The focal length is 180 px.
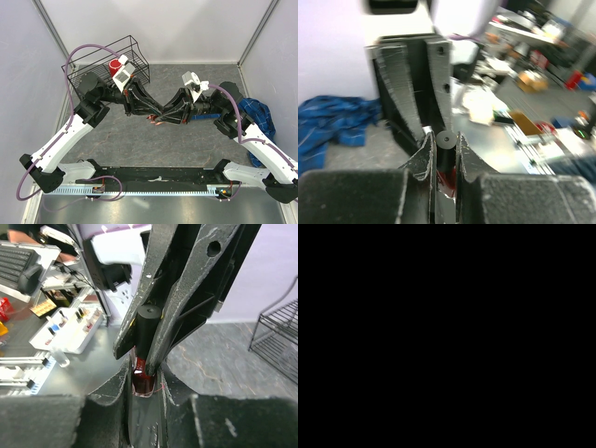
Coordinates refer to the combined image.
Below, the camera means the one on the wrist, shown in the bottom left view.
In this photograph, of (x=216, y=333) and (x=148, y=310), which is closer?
(x=148, y=310)

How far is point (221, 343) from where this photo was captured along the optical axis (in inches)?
27.67

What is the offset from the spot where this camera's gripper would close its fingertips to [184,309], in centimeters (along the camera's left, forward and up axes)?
(-2.6, -3.0, 3.8)

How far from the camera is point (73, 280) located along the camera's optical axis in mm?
1278

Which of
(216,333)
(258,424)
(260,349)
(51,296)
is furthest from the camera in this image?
(51,296)

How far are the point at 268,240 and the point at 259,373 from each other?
43.5cm

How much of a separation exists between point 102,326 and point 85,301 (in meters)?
0.278

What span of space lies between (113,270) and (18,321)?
2646 millimetres

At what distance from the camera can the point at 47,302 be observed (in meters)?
2.464

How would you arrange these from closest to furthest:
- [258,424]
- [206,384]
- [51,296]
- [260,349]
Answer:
[258,424], [206,384], [260,349], [51,296]

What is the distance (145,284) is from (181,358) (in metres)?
0.598

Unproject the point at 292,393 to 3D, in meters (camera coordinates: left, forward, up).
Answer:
(-0.423, 0.526, -0.166)

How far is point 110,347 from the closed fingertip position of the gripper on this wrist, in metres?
0.656

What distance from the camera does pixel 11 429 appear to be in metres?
0.030

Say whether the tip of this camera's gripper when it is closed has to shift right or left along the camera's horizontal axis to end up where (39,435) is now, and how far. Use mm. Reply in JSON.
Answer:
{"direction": "left", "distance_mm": 16}

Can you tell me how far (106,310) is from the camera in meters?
0.880

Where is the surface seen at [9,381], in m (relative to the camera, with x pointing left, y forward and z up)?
(0.557, 0.724, -0.181)

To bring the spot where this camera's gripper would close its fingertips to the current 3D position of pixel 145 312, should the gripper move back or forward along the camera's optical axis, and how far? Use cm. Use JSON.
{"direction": "back", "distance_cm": 4.4}

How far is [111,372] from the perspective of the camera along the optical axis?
689mm

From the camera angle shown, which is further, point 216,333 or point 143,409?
point 216,333

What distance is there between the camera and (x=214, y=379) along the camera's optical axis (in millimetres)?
601

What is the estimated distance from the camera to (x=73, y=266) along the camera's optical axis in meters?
0.720

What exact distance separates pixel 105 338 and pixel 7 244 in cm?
49.7

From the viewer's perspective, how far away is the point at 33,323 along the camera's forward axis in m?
2.363

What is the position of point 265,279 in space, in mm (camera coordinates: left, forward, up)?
(-444, 680, 215)

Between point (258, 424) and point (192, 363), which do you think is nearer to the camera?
point (258, 424)

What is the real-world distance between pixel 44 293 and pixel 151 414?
5.415ft
